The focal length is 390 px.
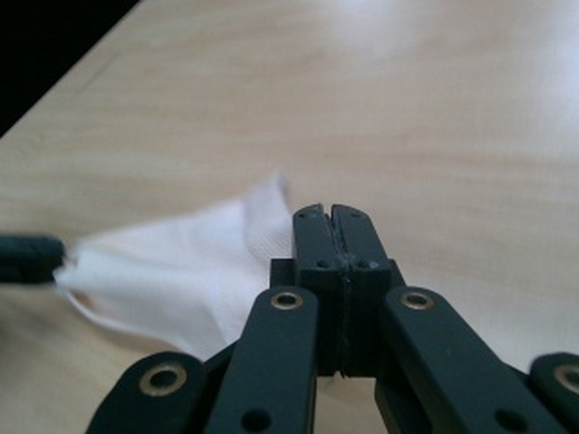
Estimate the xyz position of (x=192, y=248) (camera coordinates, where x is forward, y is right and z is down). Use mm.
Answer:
(213, -52, 17)

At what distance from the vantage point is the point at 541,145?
188mm

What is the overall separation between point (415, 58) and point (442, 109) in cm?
5.9

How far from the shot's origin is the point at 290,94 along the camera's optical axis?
0.965 ft

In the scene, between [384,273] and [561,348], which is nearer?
[384,273]

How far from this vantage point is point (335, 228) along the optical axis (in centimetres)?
11.2

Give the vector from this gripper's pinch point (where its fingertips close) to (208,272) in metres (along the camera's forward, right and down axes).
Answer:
(0.083, -0.050, 0.021)

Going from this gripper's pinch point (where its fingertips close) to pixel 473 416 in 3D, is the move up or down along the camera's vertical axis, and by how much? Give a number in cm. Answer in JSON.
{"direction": "down", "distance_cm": 1.8}

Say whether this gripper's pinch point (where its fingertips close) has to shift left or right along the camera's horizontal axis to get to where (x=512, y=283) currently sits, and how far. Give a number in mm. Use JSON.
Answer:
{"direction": "right", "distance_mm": 79}

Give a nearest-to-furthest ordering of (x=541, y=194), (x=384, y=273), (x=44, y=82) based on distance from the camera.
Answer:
1. (x=384, y=273)
2. (x=541, y=194)
3. (x=44, y=82)

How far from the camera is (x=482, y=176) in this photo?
19.0 centimetres

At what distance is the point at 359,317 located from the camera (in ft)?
0.265

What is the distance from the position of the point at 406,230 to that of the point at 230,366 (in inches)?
5.79

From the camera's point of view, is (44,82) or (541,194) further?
(44,82)

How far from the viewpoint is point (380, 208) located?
0.659ft

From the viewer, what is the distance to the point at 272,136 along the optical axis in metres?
0.271

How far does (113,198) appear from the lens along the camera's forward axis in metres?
0.298

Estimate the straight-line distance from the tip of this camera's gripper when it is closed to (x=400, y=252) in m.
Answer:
0.081

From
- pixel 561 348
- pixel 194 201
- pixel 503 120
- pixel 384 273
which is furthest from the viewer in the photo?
pixel 194 201

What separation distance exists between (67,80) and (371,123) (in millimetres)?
430

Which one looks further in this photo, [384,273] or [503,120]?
[503,120]

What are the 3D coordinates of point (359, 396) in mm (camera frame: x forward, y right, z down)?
(149, 27, 69)

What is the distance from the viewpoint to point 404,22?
297mm

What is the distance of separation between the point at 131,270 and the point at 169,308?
0.096ft

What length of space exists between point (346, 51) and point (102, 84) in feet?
0.961

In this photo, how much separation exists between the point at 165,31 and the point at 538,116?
0.427 m

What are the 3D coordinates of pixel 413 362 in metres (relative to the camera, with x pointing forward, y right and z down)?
(0.060, 0.019, 0.022)
